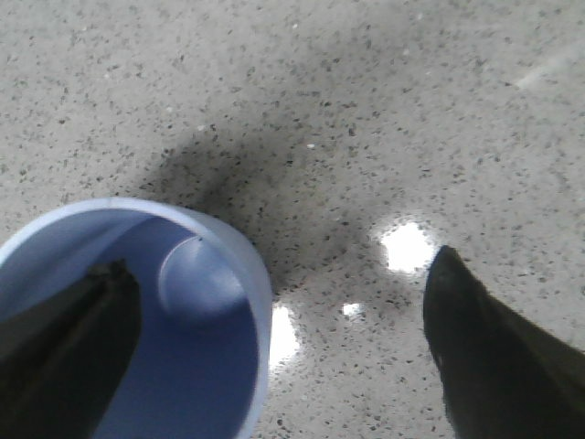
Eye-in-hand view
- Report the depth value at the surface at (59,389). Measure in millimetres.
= 73
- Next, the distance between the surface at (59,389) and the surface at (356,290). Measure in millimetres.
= 157
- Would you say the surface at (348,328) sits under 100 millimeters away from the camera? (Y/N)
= N
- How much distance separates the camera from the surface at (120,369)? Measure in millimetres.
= 94
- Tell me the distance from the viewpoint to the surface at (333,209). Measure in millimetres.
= 216
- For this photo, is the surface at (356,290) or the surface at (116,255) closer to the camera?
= surface at (116,255)
